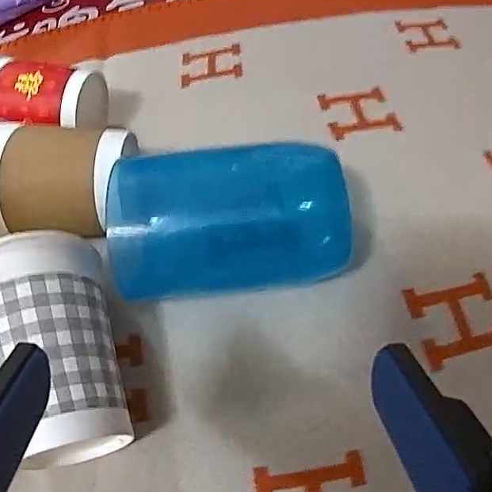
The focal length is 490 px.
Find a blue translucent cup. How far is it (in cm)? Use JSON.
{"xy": [250, 217], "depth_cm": 19.8}
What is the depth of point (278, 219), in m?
0.197
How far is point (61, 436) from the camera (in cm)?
15.2
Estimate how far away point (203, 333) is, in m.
0.223
